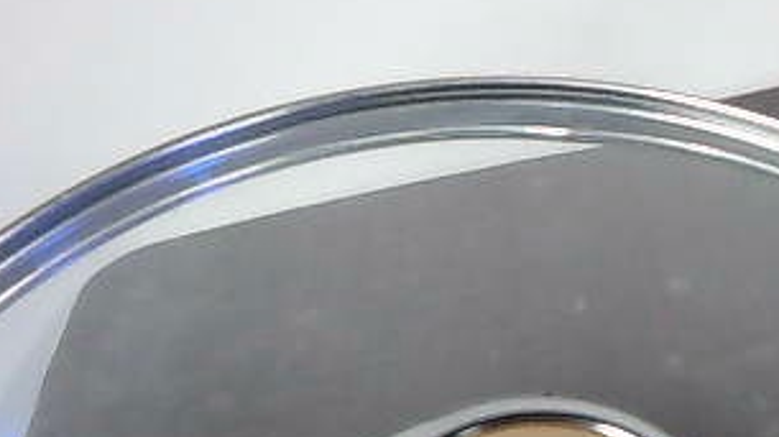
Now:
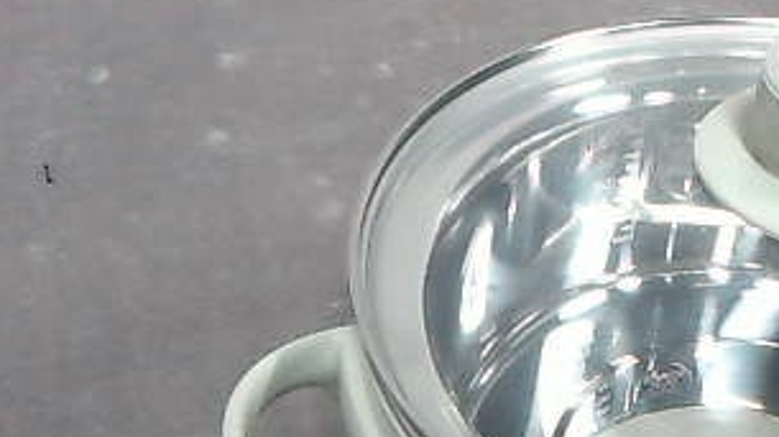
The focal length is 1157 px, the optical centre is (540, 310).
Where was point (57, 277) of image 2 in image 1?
out of view
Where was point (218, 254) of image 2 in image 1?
out of view
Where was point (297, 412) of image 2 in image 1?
out of view
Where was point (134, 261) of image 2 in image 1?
out of view
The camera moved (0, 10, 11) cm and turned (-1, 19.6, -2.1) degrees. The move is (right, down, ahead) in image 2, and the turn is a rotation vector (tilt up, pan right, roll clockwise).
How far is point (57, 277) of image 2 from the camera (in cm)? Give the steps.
Match in image 1: out of view, so can't triangulate
Estimated depth ≈ 47.8 cm
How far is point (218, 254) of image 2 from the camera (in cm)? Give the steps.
Match in image 1: out of view, so can't triangulate
Estimated depth ≈ 49.5 cm
